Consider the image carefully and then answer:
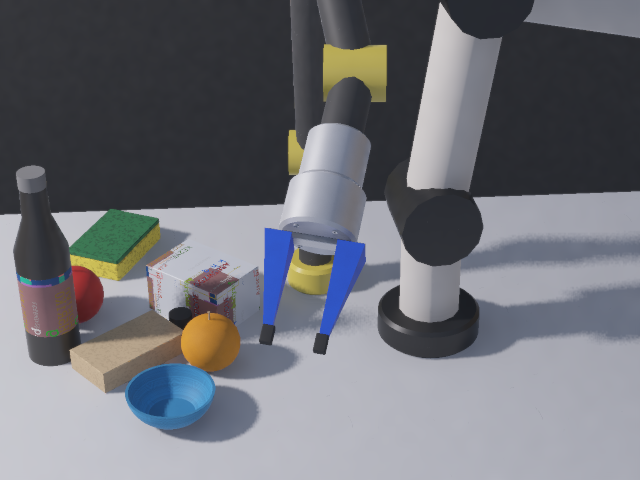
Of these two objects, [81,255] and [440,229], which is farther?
[81,255]

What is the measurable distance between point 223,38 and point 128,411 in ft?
2.420

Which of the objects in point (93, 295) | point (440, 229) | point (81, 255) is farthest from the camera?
point (81, 255)

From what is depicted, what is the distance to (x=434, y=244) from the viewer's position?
55.55 inches

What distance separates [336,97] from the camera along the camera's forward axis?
46.46 inches

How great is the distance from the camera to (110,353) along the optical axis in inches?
57.10

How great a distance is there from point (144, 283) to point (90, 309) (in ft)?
0.378

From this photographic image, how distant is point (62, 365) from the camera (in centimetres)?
147.7

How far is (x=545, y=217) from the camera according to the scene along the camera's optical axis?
5.746 feet

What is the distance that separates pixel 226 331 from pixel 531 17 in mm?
467

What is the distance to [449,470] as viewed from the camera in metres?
1.318

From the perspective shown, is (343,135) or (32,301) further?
(32,301)

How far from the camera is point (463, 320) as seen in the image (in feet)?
4.868

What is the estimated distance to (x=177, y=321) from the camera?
1.502 meters

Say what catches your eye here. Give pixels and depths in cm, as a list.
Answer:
- bottle [44, 275]: 141.4 cm
- sponge [115, 243]: 164.4 cm

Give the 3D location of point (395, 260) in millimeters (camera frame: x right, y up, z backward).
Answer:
(96, -26, -1662)

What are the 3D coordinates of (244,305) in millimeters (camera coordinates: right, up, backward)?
(-89, -77, -1538)

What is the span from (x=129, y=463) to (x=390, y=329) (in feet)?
1.104
